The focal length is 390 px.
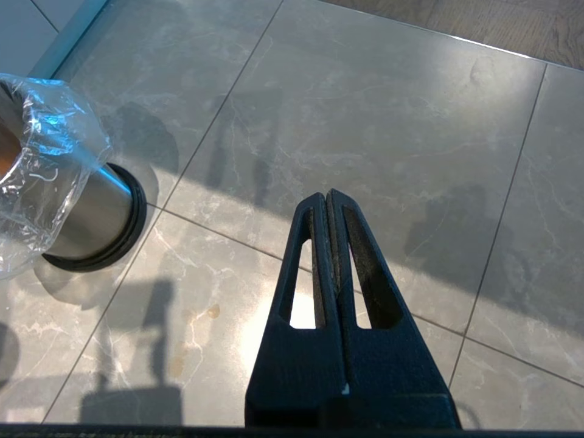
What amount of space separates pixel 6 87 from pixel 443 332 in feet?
2.33

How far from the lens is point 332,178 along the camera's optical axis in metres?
0.71

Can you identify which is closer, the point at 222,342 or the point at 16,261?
the point at 16,261

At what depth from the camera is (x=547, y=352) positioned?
0.58 metres

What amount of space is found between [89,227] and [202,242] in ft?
0.60

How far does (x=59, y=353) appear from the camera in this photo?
662mm

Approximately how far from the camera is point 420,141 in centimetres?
71.5

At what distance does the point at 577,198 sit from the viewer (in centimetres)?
65.2

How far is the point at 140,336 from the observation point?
2.160 feet

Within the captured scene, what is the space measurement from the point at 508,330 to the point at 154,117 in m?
0.75

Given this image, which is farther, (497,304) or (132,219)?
(132,219)

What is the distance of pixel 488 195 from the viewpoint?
0.67 metres

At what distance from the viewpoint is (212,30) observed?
0.84 m

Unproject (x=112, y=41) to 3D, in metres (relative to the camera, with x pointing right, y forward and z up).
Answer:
(-0.391, 0.852, 0.387)

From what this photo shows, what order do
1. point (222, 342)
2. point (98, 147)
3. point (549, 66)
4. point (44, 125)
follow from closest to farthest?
point (44, 125) < point (98, 147) < point (222, 342) < point (549, 66)

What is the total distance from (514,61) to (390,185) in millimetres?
359

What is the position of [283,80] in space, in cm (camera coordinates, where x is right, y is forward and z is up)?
(-1.7, 78.8, 27.7)

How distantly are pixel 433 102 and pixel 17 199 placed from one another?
686 millimetres

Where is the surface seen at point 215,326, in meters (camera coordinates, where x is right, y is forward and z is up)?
(-0.128, 0.650, -0.181)

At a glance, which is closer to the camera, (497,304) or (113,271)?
(497,304)

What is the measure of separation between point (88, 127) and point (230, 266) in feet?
1.01

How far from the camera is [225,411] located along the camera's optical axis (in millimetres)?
604

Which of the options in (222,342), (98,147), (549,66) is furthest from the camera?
(549,66)
